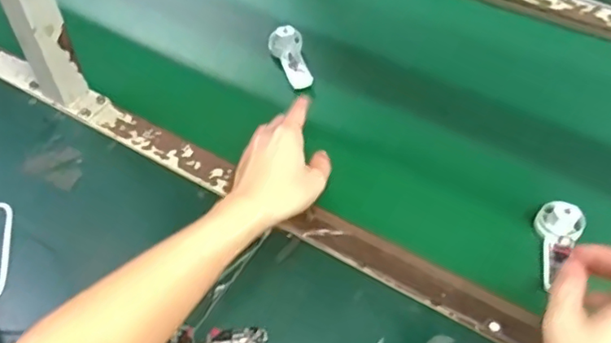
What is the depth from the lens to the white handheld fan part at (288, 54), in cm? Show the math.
Opposite edges: (280, 25), (298, 91)
Real size parallel to the image plane ≈ 8.2 cm
Size in pixels = √((298 - 280)² + (91 - 25)²) = 68 px
Focal length ≈ 560 px
Depth = focal length · real size / size in pixels = 560 · 8.2 / 68 = 67.5 cm
